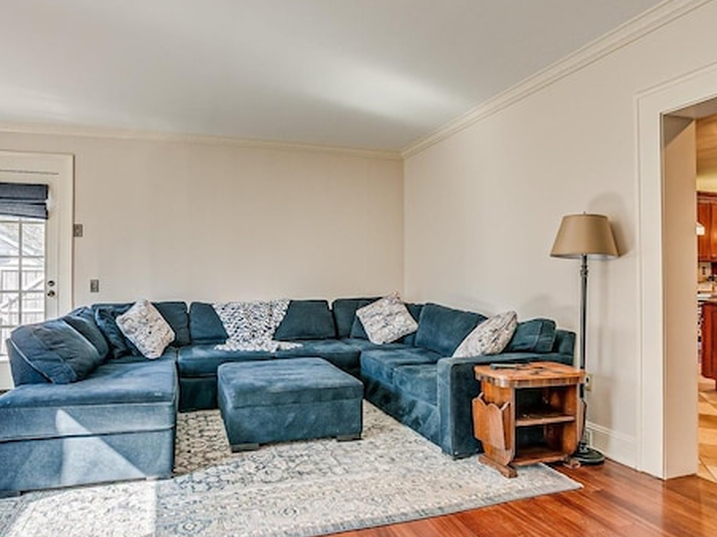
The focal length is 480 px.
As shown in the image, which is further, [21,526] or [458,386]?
[458,386]

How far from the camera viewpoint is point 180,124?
4.44m

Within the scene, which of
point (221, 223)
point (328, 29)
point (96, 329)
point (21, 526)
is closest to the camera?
point (21, 526)

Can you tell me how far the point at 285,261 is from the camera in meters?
5.15

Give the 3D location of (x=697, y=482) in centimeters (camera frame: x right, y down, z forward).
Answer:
(179, 114, 276)

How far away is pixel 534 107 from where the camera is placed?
371 centimetres

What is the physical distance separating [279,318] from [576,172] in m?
2.84

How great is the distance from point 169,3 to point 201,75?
0.92m

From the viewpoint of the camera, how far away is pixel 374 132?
4839 mm

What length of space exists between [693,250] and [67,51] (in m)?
3.91

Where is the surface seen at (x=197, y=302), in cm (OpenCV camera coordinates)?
(-160, 34, 467)

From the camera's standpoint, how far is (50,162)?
4355 mm

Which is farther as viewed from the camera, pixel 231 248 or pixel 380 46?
pixel 231 248

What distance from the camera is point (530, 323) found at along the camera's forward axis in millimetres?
3416

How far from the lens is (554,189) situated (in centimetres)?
355

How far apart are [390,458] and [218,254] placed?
9.38 feet

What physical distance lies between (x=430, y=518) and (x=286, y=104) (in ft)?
10.4

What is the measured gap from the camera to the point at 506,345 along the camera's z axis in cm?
335

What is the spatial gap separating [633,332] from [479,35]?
6.44ft

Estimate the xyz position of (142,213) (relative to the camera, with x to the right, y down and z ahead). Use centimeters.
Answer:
(-216, -55, 463)

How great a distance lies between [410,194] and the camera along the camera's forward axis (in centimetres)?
553

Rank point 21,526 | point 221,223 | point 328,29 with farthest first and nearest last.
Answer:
point 221,223, point 328,29, point 21,526
